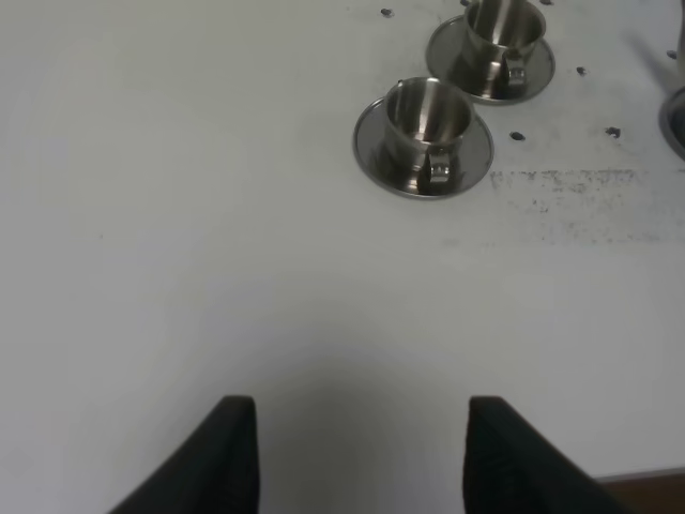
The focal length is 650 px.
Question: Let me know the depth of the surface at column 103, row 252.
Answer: 38.4 centimetres

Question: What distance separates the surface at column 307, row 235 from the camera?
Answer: 39.9 centimetres

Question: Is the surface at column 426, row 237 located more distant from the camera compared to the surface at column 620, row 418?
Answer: yes

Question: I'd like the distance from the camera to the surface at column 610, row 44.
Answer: 51.2 centimetres

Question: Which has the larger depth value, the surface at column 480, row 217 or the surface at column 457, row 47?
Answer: the surface at column 457, row 47

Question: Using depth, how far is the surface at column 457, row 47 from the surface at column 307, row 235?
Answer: 19.7 centimetres

